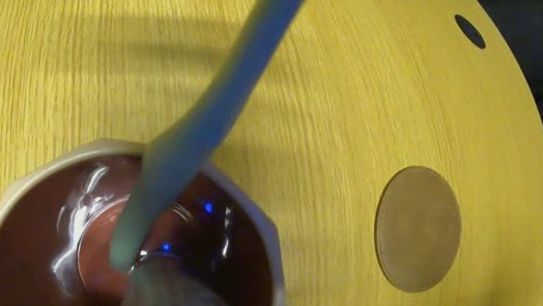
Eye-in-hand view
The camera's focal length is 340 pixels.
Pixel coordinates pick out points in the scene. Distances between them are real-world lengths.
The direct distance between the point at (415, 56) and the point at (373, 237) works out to 20.9 cm.
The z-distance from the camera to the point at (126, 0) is 21.1 cm.
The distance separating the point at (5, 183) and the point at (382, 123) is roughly 28.1 cm.
